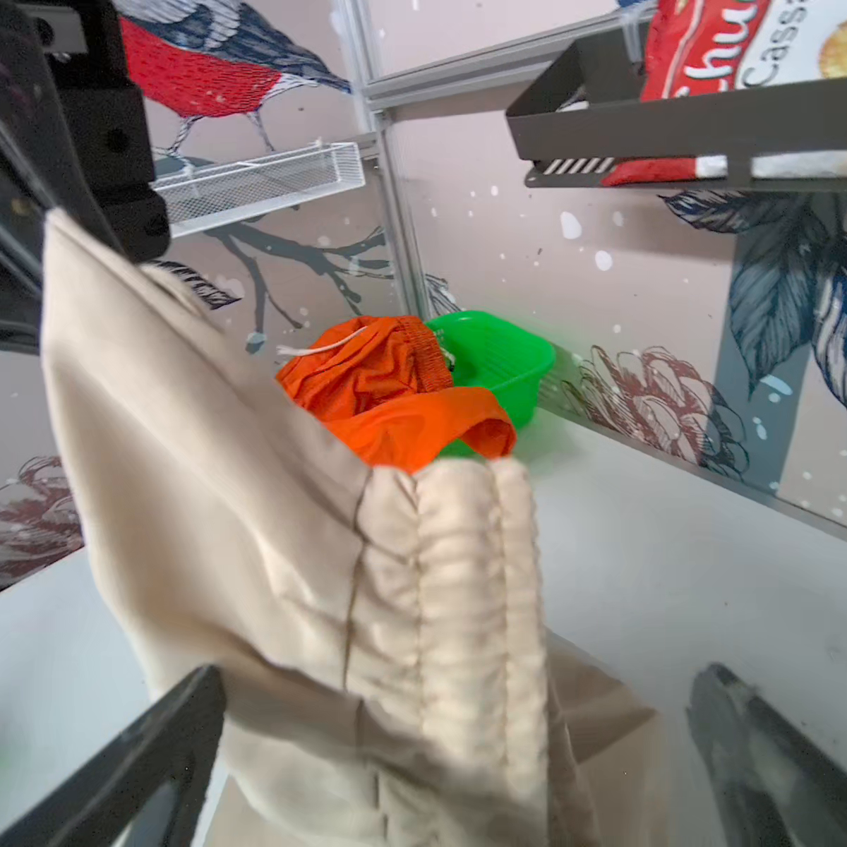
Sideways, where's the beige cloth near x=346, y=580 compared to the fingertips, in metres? left by 0.021 metres
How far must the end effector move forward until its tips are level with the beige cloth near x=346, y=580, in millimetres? 9 millimetres
